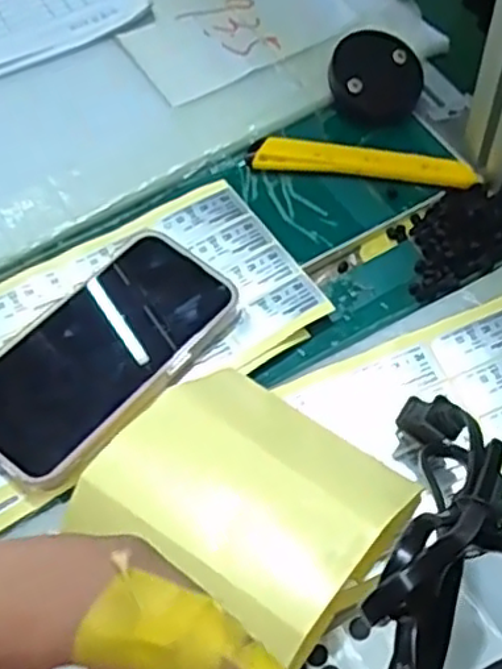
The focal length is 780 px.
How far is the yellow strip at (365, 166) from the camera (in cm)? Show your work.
Edge pixels: (250, 154), (478, 174)
Actual size: about 14.0 cm
Size in the image = sqrt((478 - 250)^2 + (174 - 154)^2) = 229 px
Depth = focal length * actual size / size in the image = 780 * 14.0 / 229 = 47.7 cm
